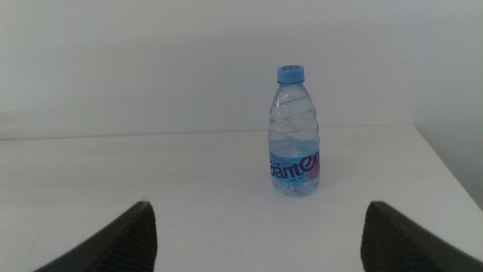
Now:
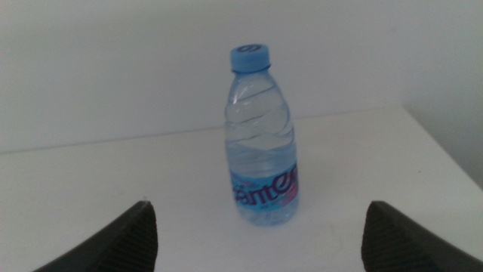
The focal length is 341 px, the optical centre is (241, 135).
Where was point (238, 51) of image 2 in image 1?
[282, 68]
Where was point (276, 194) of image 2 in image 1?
[302, 171]
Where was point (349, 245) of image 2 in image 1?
[352, 212]
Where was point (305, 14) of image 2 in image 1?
[334, 45]
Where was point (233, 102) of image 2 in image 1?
[276, 104]
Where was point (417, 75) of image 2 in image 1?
[425, 98]
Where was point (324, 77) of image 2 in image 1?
[347, 94]
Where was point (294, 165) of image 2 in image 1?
[317, 152]
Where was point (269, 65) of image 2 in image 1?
[303, 79]
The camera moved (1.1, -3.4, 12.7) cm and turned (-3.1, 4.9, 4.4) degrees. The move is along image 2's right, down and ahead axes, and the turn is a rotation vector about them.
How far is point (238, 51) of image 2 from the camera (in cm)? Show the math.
Match in image 1: (282, 68)
Lens distortion: small
Without the rotation = (282, 68) rotated by (3.1, -4.9, -4.4) degrees = (247, 47)
Parallax in x = 247 − 238 = 9 px, too small to triangulate
Depth ≈ 26.7 cm
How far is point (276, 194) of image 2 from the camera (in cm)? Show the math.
Match in image 1: (302, 171)
Lens distortion: small
Without the rotation = (302, 171) rotated by (3.1, -4.9, -4.4) degrees = (274, 149)
Parallax in y = 149 − 194 = -45 px
Pixels from centre = 149 − 135 = 14 px
Depth = (focal length × move down − pixels from centre × move ahead) / parallax = (341 × (-3.4) − 14 × 12.7) / (-45) = (-1159.4 − 177.8) / (-45) = -1337.2 / (-45) = 29.7 cm
